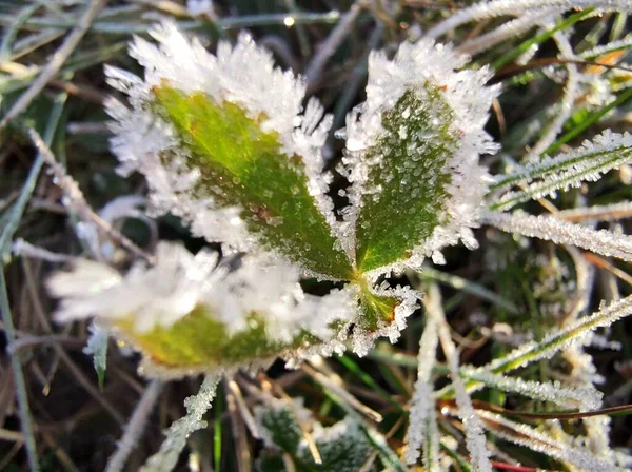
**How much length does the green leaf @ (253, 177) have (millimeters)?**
Approximately 21mm.

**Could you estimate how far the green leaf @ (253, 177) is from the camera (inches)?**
The depth is 2.8in.

